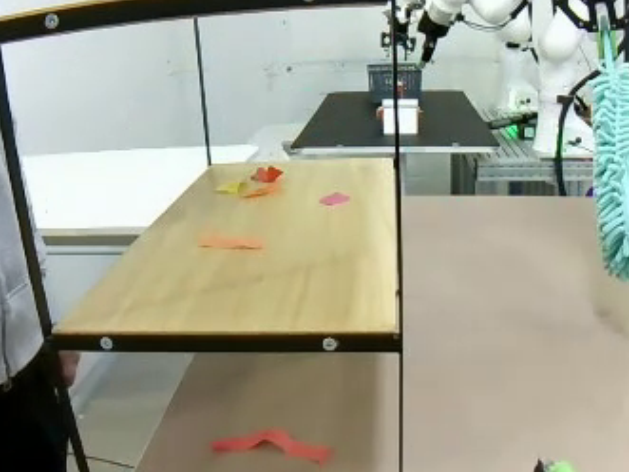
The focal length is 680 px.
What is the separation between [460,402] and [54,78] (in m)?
2.049

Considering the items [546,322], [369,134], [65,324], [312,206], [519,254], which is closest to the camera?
[65,324]

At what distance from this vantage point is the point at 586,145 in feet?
6.430

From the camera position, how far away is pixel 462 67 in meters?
3.317

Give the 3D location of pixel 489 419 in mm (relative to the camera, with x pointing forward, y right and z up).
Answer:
(536, 144, -148)

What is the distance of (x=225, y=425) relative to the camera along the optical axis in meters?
0.551

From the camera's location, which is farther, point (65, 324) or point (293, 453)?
point (293, 453)

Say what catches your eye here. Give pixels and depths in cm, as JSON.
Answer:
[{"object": "shelf", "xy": [253, 265], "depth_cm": 45.2}]

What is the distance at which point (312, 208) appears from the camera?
571mm

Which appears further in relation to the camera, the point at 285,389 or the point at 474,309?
the point at 474,309

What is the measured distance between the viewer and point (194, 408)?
579mm

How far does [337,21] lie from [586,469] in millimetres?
3241

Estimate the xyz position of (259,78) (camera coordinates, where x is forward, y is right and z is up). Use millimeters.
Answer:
(3554, -287, 830)

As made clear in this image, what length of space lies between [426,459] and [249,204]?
0.845 ft

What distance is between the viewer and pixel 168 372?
2.312m

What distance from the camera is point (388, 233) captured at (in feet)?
1.634

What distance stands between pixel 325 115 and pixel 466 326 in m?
1.734

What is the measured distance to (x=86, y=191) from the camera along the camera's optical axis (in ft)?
4.371
